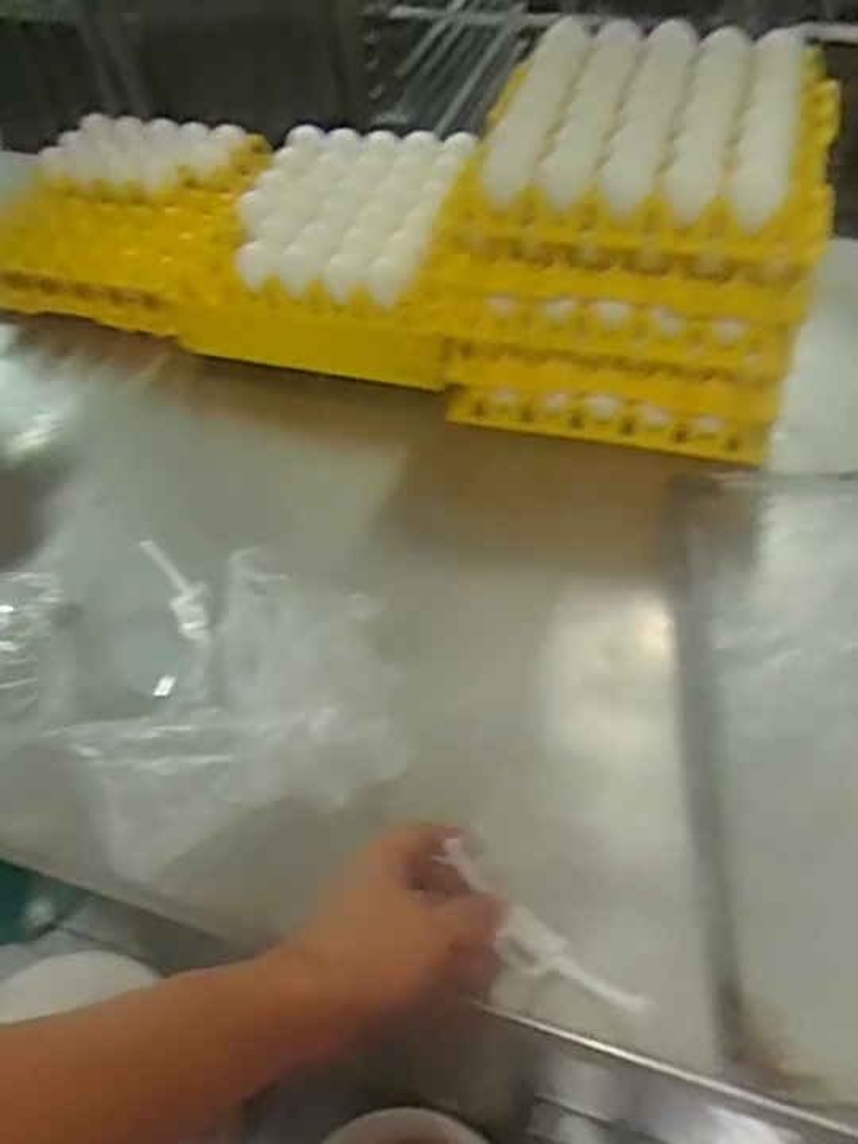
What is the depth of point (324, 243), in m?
0.88
